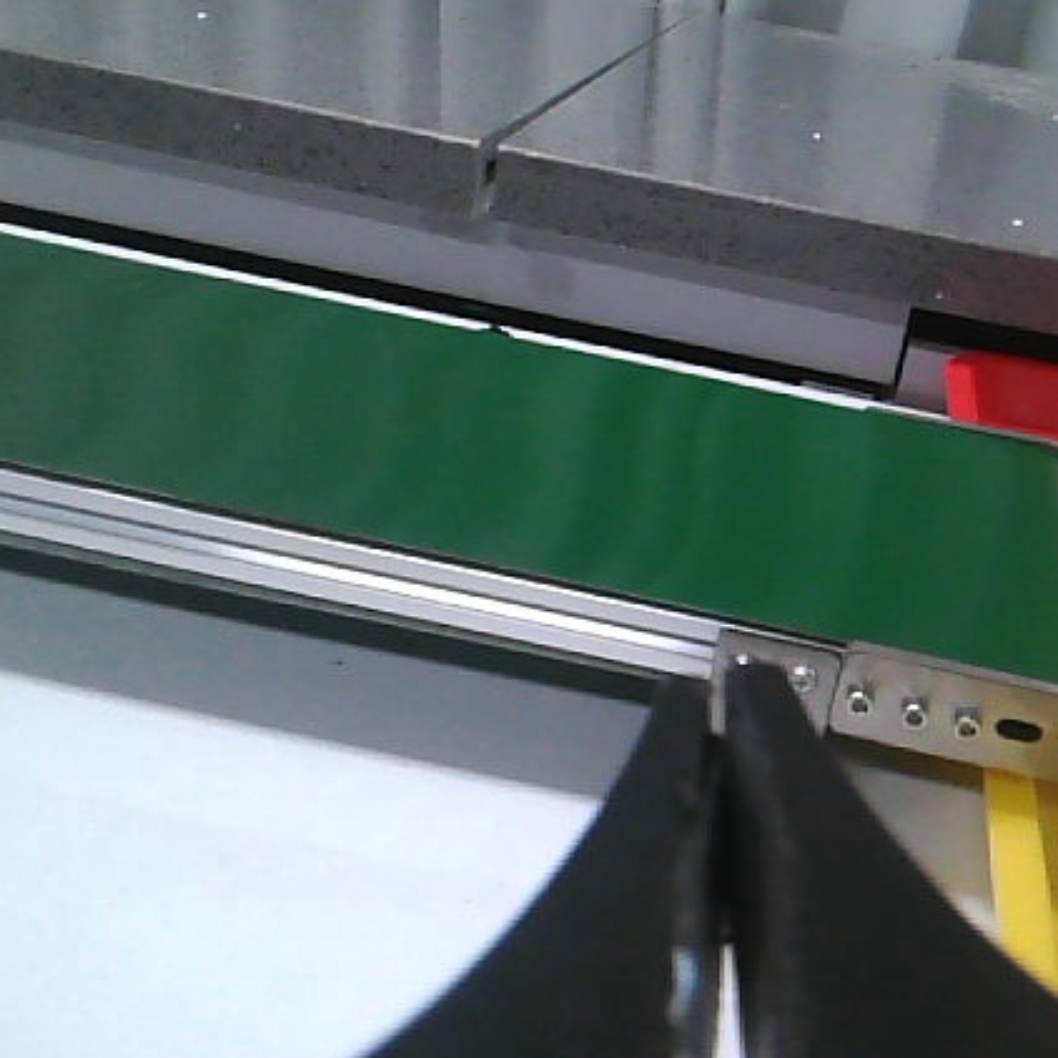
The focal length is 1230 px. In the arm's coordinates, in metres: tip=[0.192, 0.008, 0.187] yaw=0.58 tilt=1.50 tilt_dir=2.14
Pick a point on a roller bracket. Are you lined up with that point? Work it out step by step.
Roller bracket: at (984, 723)
Where the gripper would land if lowered vertically: below the image
Gap right in the image ≈ 0.084 m
Gap up in the image ≈ 0.170 m
Image right, in the arm's axes = (cos(yaw), sin(yaw)) = (cos(0.58), sin(0.58)) = (0.836, 0.548)
Image up, in the arm's axes = (-sin(yaw), cos(yaw)) = (-0.548, 0.836)
Move = gap right · image right + gap up · image up = 0.084 · (0.836, 0.548) + 0.170 · (-0.548, 0.836) = (-0.023, 0.188) m
New position = tip + move = (0.192, 0.008) + (-0.023, 0.188) = (0.169, 0.196) m
Length of the move = √((-0.023)² + 0.188²) = 0.189 m
Lined up (within 0.02 m)? 0.189 ≥ 0.02, so no
